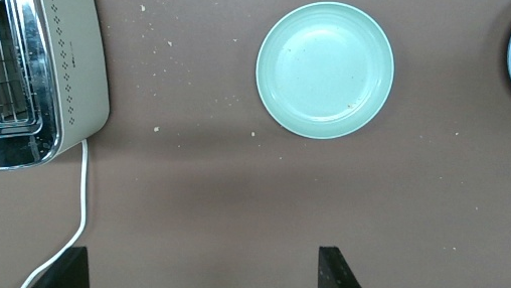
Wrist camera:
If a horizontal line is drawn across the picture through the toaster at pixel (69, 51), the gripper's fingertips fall below it.
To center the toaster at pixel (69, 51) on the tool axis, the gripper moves 183mm to the left and 101mm up.
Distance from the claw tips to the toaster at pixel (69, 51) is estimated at 377mm.
